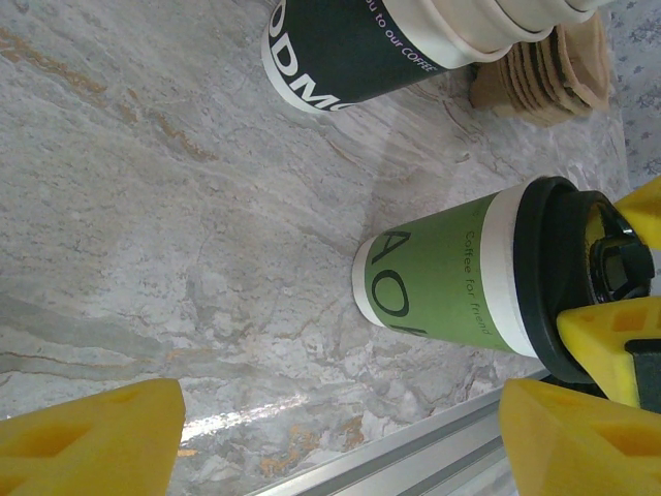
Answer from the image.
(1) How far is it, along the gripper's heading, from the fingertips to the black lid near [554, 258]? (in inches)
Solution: Approx. 2.7 inches.
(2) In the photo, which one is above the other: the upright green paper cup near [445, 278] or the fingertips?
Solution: The upright green paper cup near [445, 278].
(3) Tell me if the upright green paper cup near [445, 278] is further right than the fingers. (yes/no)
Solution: Yes.
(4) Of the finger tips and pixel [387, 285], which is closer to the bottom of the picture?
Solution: The finger tips.
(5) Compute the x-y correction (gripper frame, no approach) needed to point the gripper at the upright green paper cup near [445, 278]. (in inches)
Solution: 1.9 inches to the right / 0.8 inches down.
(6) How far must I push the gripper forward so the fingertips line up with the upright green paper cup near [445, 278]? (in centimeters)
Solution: Approx. 9.4 centimeters.
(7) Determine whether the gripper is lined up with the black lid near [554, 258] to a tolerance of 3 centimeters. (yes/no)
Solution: No.
